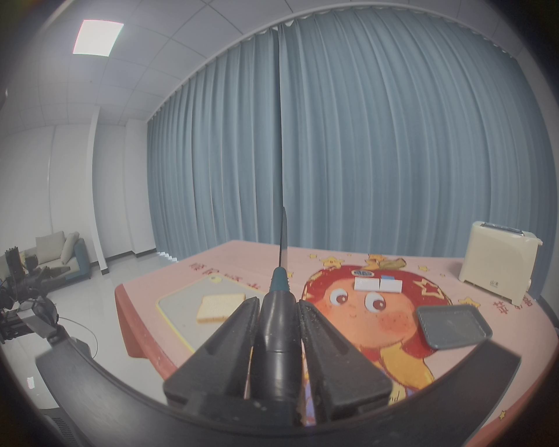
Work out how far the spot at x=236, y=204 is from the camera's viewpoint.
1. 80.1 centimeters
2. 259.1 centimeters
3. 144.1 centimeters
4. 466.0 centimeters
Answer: 3
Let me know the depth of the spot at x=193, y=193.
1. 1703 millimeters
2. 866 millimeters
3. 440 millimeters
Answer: 1
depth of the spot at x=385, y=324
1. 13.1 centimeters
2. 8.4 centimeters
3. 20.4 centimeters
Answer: 3
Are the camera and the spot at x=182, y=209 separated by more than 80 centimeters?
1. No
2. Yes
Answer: 2
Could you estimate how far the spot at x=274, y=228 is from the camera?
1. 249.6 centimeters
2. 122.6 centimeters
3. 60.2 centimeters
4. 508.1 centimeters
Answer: 2
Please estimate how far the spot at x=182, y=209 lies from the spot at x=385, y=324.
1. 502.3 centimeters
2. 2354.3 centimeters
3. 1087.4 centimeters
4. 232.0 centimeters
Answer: 4
